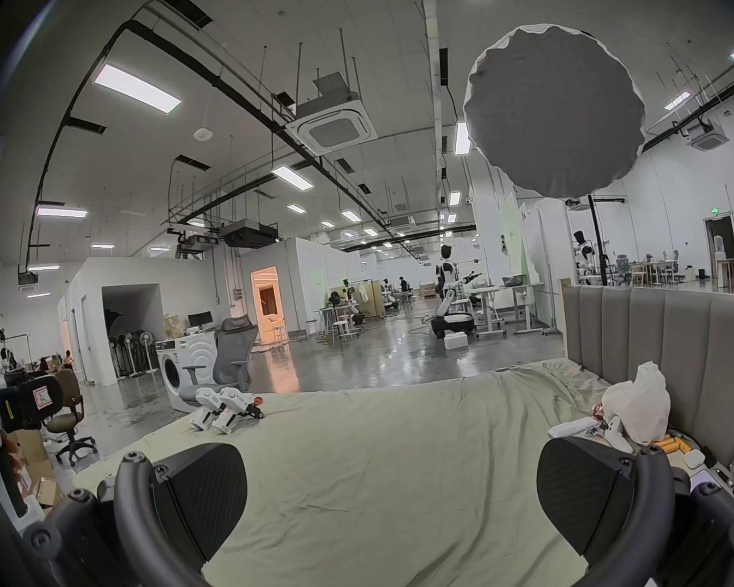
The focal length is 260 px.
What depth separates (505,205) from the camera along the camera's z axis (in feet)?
12.82

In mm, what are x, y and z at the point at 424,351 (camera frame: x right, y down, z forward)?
(831, 835, 3672)

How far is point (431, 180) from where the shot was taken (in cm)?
757.3

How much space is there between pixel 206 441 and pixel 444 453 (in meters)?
0.91

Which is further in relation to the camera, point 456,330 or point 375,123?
point 375,123

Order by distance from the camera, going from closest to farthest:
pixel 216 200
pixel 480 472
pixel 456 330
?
pixel 480 472
pixel 456 330
pixel 216 200

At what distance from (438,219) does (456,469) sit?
735.1 centimetres

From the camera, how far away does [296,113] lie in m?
2.94

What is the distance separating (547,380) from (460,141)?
14.814 ft

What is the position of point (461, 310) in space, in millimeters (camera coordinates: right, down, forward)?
(1650, 296, 4373)

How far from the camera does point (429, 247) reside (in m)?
7.31

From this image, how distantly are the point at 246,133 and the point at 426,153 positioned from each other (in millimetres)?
4805

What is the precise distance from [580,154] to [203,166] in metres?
8.01

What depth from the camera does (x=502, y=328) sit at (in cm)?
392.6

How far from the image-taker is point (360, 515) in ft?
1.37

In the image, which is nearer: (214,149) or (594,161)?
(594,161)

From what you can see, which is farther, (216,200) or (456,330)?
(216,200)

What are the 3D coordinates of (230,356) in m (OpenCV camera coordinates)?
(-1.269, 0.554, 2.177)

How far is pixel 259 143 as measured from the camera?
18.372 feet

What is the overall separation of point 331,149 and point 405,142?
3683mm

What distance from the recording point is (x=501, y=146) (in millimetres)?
983

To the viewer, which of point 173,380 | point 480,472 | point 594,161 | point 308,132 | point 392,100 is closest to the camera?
point 480,472

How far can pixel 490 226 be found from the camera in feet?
17.90
